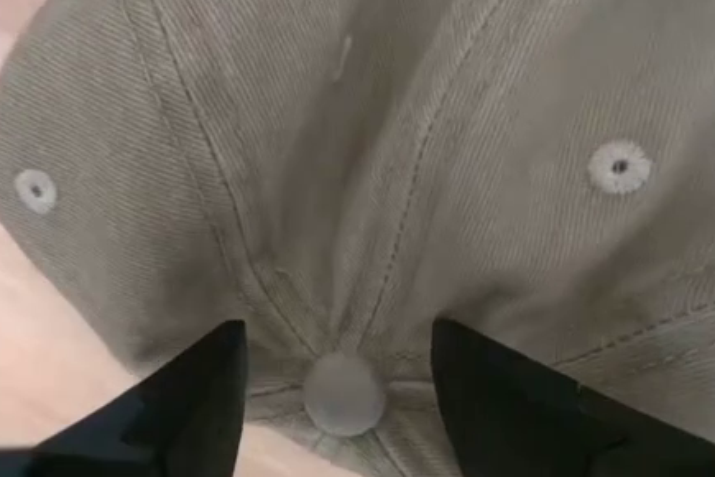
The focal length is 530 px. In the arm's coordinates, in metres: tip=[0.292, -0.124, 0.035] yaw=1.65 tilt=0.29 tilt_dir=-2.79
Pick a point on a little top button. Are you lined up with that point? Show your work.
Little top button: at (341, 393)
Going straight down, the gripper lands at: (344, 344)
Gap right in the image ≈ -0.001 m
Gap up in the image ≈ -0.011 m
Image right, in the arm's axes = (cos(yaw), sin(yaw)) = (cos(1.65), sin(1.65)) = (-0.079, 0.997)
Image up, in the arm's axes = (-sin(yaw), cos(yaw)) = (-0.997, -0.079)
Move = gap right × image right + gap up × image up = -0.001 × (-0.079, 0.997) + (-0.011) × (-0.997, -0.079) = (0.011, 0.000) m
Goal = tip + move = (0.292, -0.124) + (0.011, 0.000) = (0.303, -0.124) m
Distance to move = √(0.011² + 0.000²) = 0.011 m
Lined up (within 0.02 m)? 0.011 < 0.02, so yes
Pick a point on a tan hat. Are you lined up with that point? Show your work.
Tan hat: at (456, 170)
Going straight down, the gripper lands at: (344, 344)
Gap right in the image ≈ 0.020 m
Gap up in the image ≈ 0.035 m
Image right, in the arm's axes = (cos(yaw), sin(yaw)) = (cos(1.65), sin(1.65)) = (-0.079, 0.997)
Image up, in the arm's axes = (-sin(yaw), cos(yaw)) = (-0.997, -0.079)
Move = gap right × image right + gap up × image up = 0.020 × (-0.079, 0.997) + 0.035 × (-0.997, -0.079) = (-0.036, 0.017) m
Goal = tip + move = (0.292, -0.124) + (-0.036, 0.017) = (0.256, -0.107) m
Distance to move = √((-0.036)² + 0.017²) = 0.040 m
Lined up (within 0.02 m)? 0.040 ≥ 0.02, so no
